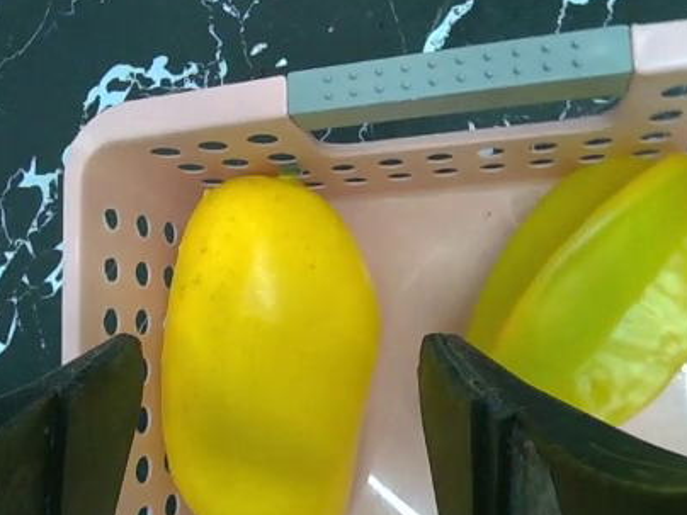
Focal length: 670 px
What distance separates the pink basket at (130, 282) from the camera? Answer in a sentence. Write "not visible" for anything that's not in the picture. From the lens, the pink basket at (130, 282) is about 7.8 in away.
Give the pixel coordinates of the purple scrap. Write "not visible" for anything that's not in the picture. not visible
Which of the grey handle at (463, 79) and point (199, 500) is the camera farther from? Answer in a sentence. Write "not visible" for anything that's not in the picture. Looking at the grey handle at (463, 79) and point (199, 500), the one further back is point (199, 500).
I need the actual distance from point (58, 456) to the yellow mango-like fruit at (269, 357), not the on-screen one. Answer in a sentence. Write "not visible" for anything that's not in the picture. The real-world distance between point (58, 456) and the yellow mango-like fruit at (269, 357) is approximately 3.6 in.
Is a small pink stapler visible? Nope
